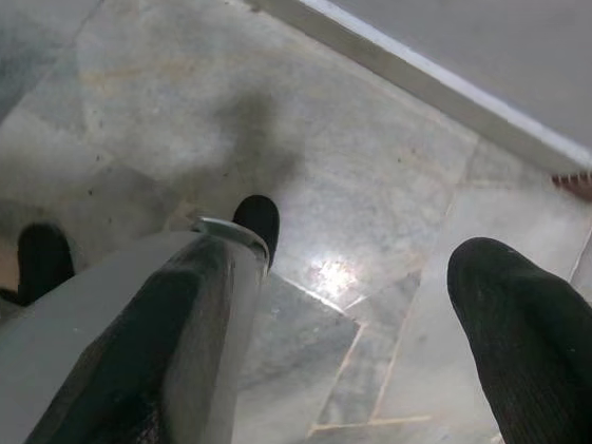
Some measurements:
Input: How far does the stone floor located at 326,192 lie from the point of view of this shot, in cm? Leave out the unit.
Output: 63.1
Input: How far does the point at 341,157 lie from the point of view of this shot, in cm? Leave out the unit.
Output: 62.9
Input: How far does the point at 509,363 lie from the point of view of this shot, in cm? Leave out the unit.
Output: 7.4
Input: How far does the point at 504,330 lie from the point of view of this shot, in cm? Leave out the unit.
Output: 7.5
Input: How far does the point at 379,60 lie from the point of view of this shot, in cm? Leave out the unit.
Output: 57.6
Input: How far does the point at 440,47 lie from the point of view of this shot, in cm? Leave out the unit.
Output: 49.0
